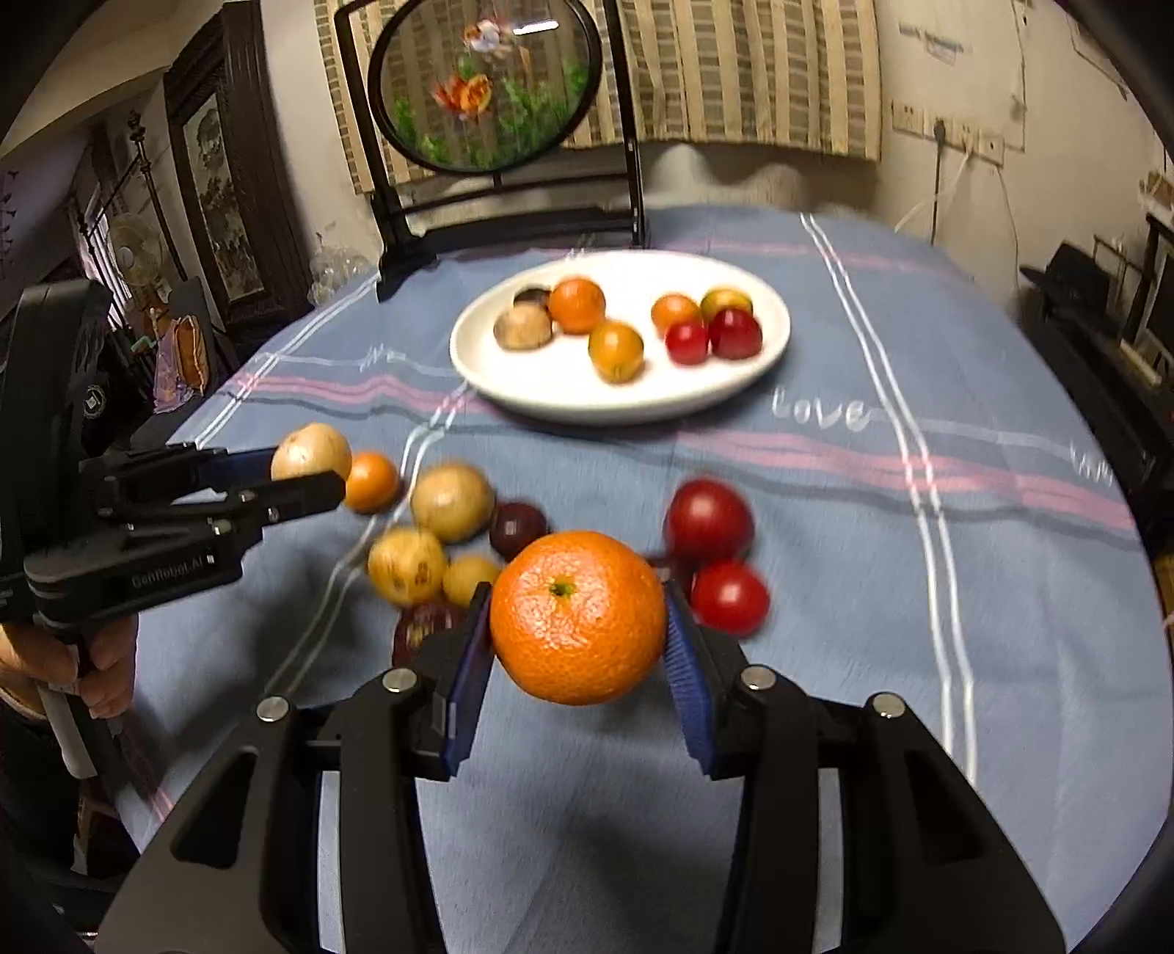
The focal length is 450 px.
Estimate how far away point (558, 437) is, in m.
0.27
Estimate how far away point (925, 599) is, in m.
0.16
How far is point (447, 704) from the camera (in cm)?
7.2
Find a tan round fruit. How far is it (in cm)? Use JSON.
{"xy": [405, 561], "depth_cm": 19.1}
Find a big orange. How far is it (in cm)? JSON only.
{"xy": [577, 610], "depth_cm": 9.6}
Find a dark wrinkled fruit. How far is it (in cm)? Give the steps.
Location: (519, 521)
Edge pixels: (490, 543), (538, 509)
Apparent span = √((538 - 490)² + (543 - 509)²) = 59 px
Real span ≈ 2.8 cm
Depth = focal length × real span / apparent span = 450 × 2.8 / 59 = 21.4 cm
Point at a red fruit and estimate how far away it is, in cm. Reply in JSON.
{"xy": [731, 601], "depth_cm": 16.2}
